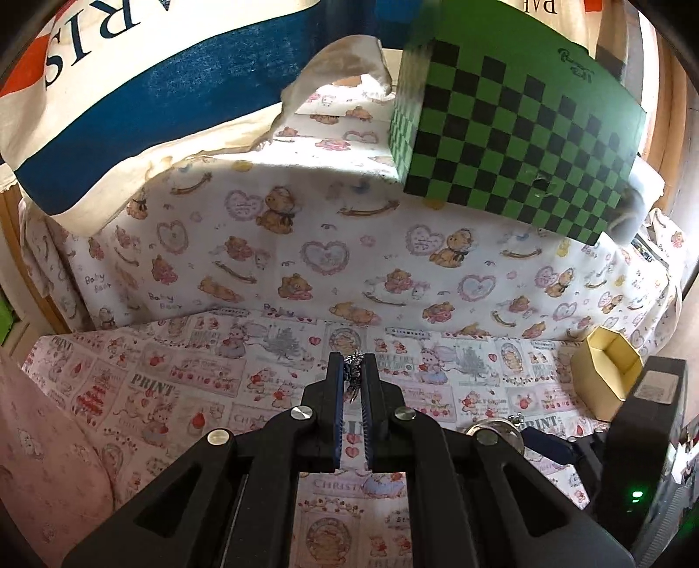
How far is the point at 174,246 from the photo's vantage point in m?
0.19

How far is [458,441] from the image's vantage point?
0.07 m

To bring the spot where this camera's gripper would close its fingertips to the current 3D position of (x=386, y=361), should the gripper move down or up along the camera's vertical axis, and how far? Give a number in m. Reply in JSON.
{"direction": "down", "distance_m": 0.024}

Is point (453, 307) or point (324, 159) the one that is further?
point (453, 307)

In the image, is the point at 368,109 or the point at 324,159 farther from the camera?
the point at 368,109

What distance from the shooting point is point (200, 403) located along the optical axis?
17.4 centimetres

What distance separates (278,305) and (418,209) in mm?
147

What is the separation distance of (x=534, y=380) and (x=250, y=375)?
0.27 meters

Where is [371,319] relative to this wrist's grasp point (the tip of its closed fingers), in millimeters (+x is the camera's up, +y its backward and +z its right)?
(9, -116, 22)

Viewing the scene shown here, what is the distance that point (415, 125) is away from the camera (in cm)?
11.9

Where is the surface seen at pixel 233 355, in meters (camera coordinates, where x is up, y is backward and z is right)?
(-0.054, -0.210, -0.098)

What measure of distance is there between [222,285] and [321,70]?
0.637ft

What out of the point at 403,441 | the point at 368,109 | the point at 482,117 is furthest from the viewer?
the point at 368,109

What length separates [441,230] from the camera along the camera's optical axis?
0.18 meters

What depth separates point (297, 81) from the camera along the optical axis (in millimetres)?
101

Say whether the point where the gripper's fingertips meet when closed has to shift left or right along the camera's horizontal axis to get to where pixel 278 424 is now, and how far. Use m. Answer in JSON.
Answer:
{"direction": "left", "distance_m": 0.021}

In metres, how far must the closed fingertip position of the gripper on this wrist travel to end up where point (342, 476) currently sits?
0.09

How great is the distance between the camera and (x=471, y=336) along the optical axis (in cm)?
25.2

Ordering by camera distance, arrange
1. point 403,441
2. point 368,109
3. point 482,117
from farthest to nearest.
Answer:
point 368,109 > point 482,117 > point 403,441

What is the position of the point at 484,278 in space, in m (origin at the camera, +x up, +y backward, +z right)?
(0.012, -0.207, 0.116)

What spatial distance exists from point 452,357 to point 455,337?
26 millimetres

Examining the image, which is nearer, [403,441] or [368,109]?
[403,441]

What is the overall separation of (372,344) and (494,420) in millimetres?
130

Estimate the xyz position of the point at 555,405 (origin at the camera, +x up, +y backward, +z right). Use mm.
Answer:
(-115, -193, 211)

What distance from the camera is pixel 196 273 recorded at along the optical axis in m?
0.22

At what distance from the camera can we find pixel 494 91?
0.09m

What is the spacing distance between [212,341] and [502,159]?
26.2 cm
